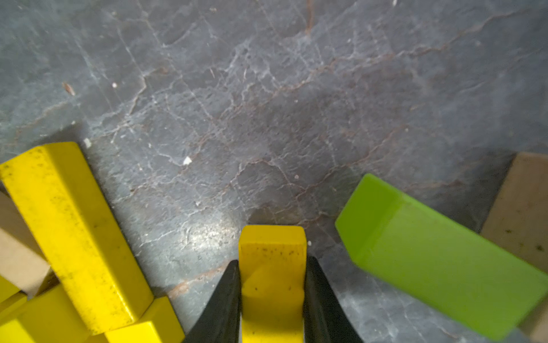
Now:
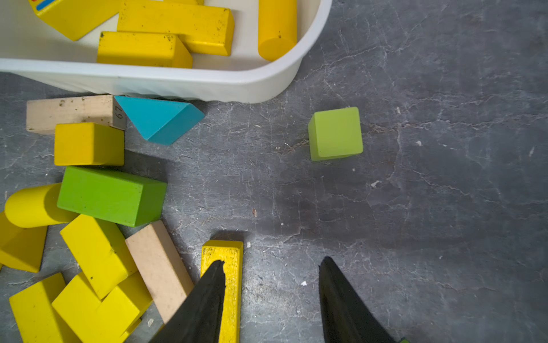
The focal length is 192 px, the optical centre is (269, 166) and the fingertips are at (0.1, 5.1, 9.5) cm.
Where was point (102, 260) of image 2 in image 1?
out of view
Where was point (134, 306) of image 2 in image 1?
out of view
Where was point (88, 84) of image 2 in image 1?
out of view
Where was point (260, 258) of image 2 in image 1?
[112, 154]
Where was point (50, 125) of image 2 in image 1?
out of view
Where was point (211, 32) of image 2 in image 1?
out of view
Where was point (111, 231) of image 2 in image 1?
out of view
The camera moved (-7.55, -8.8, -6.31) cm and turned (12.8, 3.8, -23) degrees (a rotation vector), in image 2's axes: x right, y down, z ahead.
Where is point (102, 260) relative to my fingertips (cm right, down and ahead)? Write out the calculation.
Same point in image 1: out of view, so can't triangulate
Estimated depth ~ 14.8 cm
Right of the camera ~ -12.9 cm
Down from the camera ~ 6.8 cm
From the fingertips = (right, down, depth) - fingertips = (-12.9, 6.8, 14.8) - (0.1, 5.1, 9.5) = (-13.0, 1.7, 5.3) cm
If I closed now, would that point be between the fingertips? no
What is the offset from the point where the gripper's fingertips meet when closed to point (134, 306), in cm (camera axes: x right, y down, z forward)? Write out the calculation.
Same point in image 1: out of view, so can't triangulate
Estimated depth ~ 13.6 cm
Right of the camera ~ -9.6 cm
Down from the camera ~ 9.3 cm
From the fingertips = (right, down, depth) - fingertips = (-9.6, 9.3, 13.6) - (0.1, 5.1, 9.5) = (-9.7, 4.2, 4.1) cm
If I closed now, would that point be between the fingertips? no
